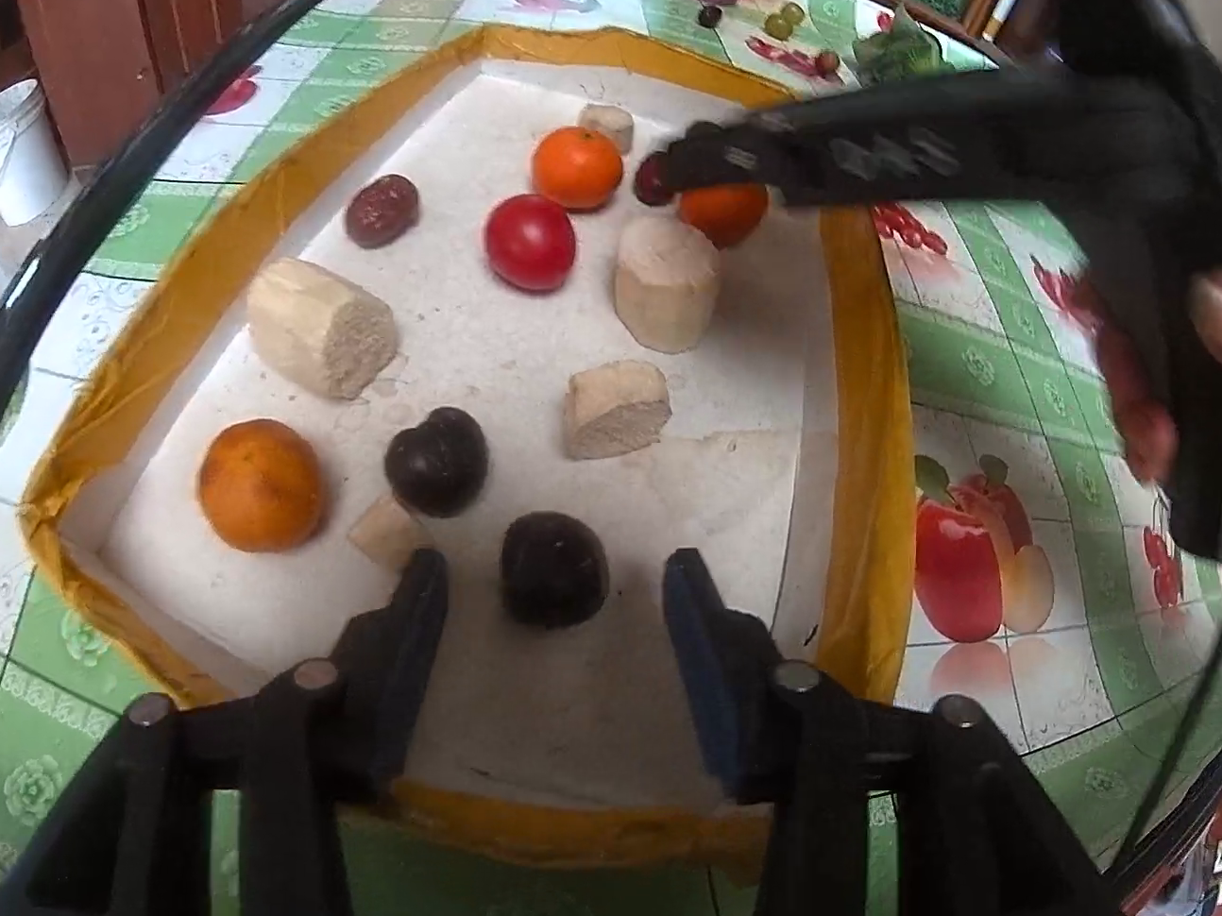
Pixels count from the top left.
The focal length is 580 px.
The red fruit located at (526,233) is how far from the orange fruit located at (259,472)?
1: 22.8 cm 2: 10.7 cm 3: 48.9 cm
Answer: 2
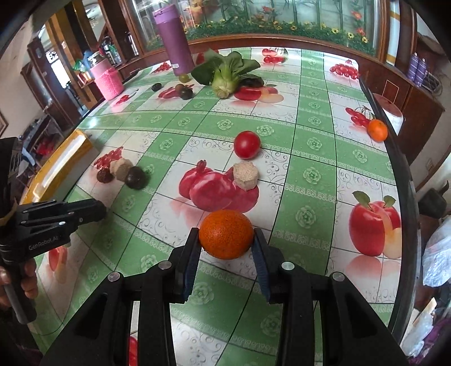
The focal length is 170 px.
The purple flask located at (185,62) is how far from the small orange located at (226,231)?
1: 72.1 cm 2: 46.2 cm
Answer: 2
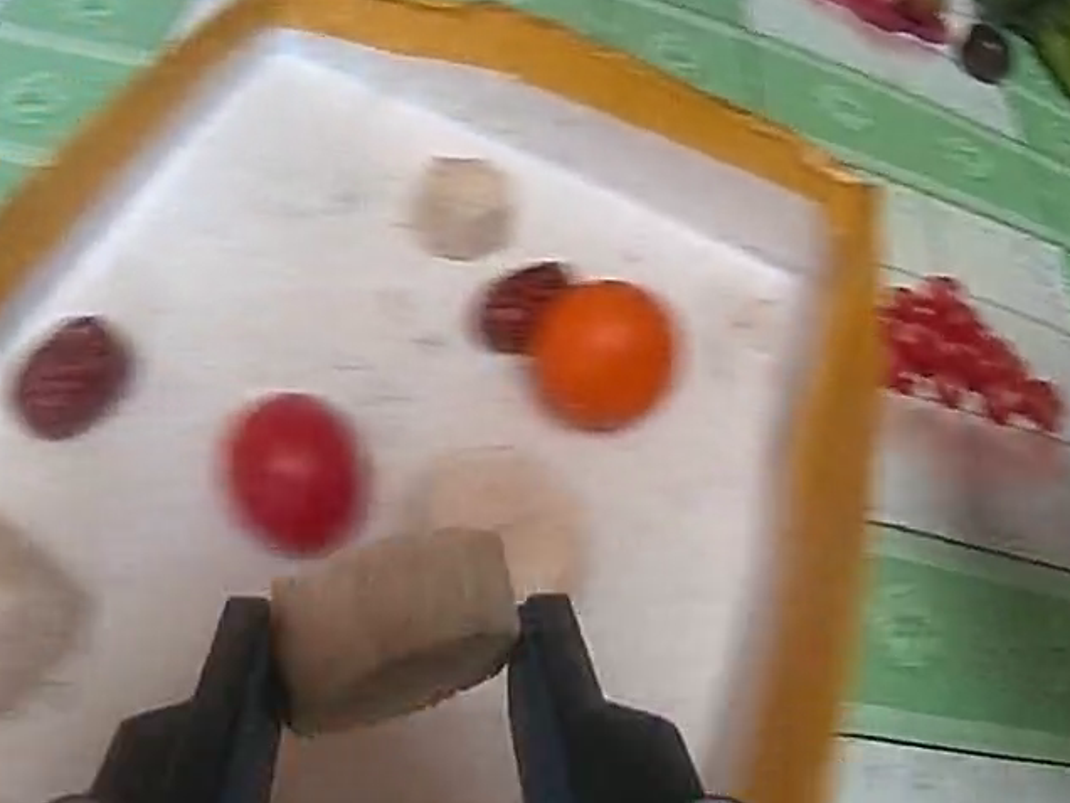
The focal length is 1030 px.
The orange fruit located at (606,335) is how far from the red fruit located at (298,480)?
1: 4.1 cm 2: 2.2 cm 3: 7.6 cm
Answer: 3
